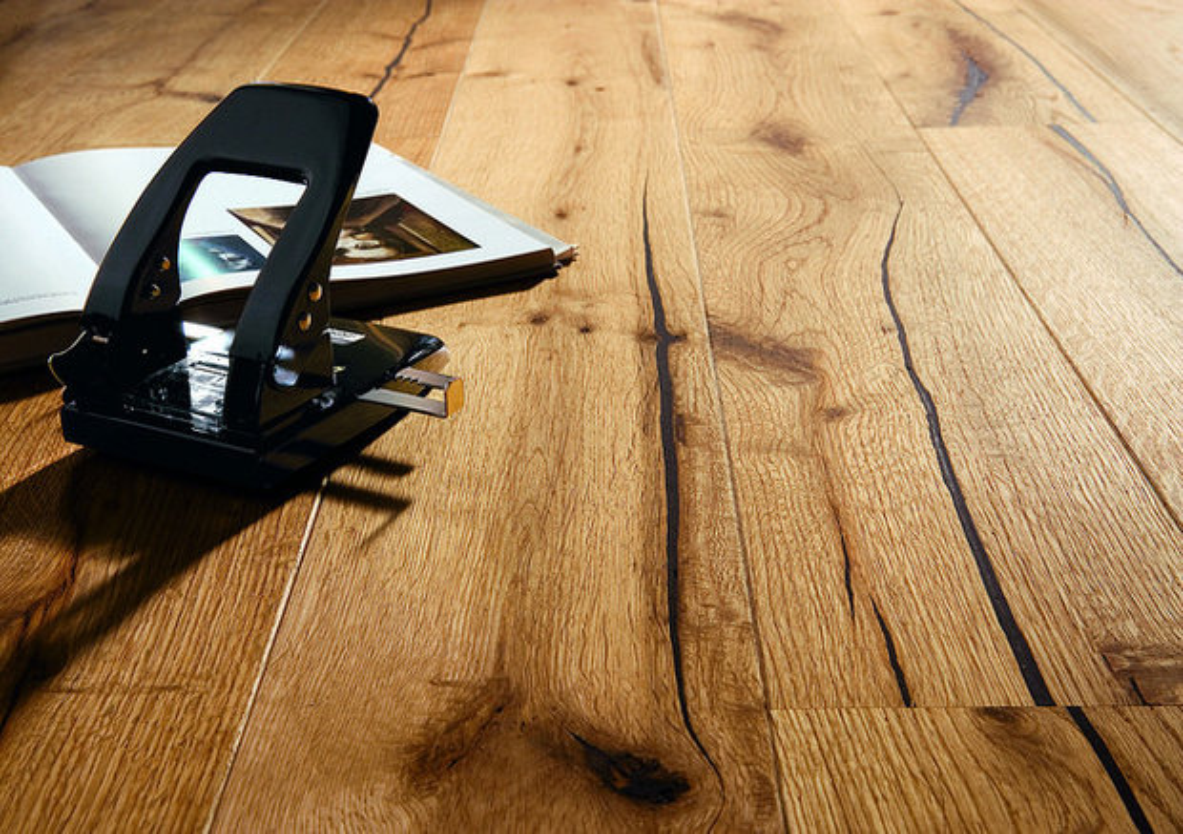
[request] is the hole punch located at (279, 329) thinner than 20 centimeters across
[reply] yep
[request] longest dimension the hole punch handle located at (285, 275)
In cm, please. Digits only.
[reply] 12.1
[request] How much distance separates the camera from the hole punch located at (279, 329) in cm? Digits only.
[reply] 61.8
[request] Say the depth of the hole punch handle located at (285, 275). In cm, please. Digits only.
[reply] 61.9
